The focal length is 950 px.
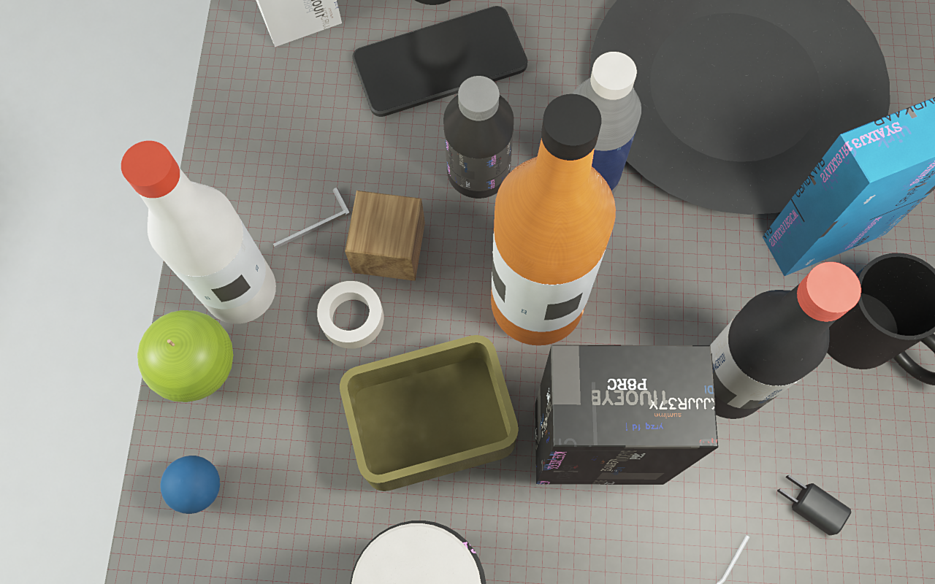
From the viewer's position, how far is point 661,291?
2.541ft

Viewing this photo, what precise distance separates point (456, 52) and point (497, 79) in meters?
0.04

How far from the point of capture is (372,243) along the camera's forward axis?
0.73 m

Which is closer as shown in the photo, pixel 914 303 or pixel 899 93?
pixel 914 303

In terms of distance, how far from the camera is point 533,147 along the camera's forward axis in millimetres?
818

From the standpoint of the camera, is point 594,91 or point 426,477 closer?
point 594,91

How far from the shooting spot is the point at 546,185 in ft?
1.76

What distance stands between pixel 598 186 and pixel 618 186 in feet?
0.81

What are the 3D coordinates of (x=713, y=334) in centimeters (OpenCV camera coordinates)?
(19.8, 3.4, 76.3)

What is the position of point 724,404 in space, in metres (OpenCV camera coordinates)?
(0.192, 0.084, 0.707)

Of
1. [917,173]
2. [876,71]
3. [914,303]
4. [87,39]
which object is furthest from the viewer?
[87,39]

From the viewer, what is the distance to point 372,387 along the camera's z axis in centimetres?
74.8

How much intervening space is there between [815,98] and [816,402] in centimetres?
26.9

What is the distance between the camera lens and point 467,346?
71.6cm

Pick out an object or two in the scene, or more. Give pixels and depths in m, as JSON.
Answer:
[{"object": "cube", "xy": [385, 235], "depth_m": 0.737}]

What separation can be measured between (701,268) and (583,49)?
8.94 inches

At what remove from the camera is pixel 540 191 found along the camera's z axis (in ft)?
1.79

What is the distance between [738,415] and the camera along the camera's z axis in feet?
2.39
